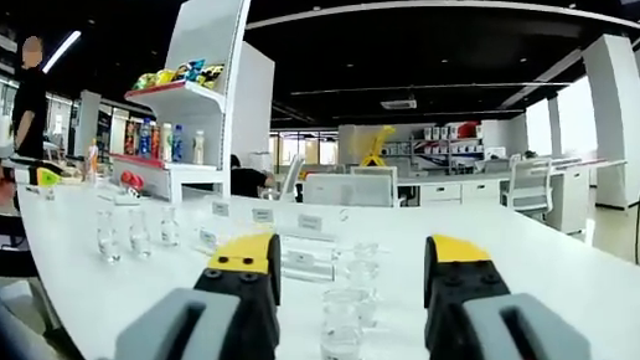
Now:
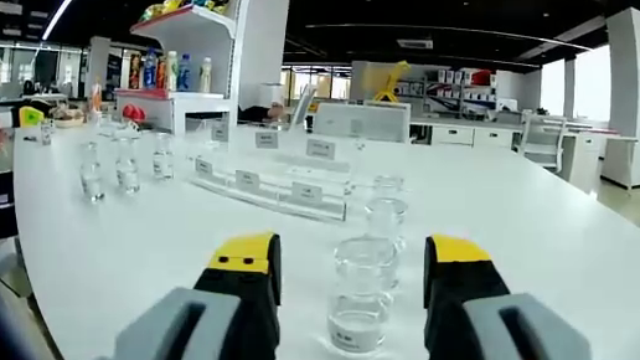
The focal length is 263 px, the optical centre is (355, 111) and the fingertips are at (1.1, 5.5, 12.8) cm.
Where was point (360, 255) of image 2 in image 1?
[343, 298]
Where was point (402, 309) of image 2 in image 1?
[377, 341]
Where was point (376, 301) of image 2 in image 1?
[357, 333]
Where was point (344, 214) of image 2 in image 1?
[332, 275]
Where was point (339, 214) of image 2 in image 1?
[328, 275]
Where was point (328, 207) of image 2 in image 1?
[319, 270]
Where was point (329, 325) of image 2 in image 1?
[321, 351]
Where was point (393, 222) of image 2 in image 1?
[367, 278]
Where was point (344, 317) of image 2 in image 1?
[332, 343]
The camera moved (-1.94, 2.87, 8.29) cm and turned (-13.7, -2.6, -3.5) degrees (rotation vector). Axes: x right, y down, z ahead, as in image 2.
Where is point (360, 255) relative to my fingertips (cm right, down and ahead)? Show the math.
In image 1: (343, 298)
Lens distortion: too large to triangulate
Depth by eye ≈ 14.2 cm
Right of the camera ≈ 0.3 cm
Down from the camera ≈ 8.7 cm
From the fingertips = (right, down, depth) - fingertips = (0.3, 8.7, 14.2) - (1.1, 5.5, 12.8) = (-0.8, 3.2, 1.4) cm
Would the fingertips close on that exact spot? no
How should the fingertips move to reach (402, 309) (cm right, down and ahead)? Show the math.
In image 1: (377, 341)
Lens distortion: too large to triangulate
Depth by eye ≈ 18.4 cm
Right of the camera ≈ 4.2 cm
Down from the camera ≈ 17.9 cm
From the fingertips = (right, down, depth) - fingertips = (4.2, 17.9, 18.4) - (1.1, 5.5, 12.8) = (3.1, 12.4, 5.6) cm
Would the fingertips close on that exact spot? no
